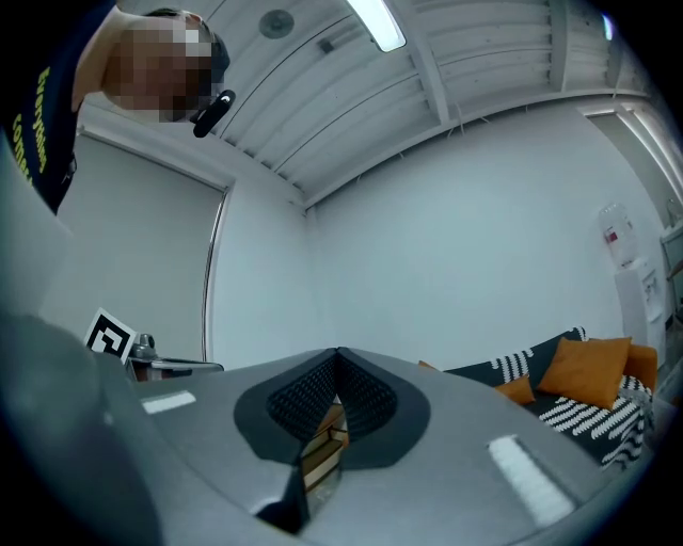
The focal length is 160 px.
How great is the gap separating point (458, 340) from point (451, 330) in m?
0.09

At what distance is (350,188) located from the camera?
1.89m

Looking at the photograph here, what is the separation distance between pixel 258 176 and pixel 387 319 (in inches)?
78.38

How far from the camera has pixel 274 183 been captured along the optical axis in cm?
169.7

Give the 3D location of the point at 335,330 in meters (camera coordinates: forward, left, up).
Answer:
(1.594, 0.058, -0.596)

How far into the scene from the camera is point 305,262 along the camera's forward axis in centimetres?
182.4

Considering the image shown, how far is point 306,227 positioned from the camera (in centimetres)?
205.0

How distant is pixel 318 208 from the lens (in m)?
2.14

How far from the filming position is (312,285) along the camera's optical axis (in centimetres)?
178.0

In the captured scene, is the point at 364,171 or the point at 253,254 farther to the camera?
the point at 364,171

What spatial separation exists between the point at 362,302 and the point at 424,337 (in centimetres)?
62.7

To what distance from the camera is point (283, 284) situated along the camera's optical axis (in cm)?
147.7

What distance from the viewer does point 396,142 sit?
1369 mm

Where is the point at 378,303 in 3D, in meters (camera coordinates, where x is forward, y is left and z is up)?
(1.409, -0.334, -0.282)

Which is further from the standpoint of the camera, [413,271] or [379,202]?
[379,202]

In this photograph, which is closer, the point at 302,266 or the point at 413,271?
the point at 413,271

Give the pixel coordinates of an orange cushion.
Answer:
[585, 368]

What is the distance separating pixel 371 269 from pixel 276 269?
908mm
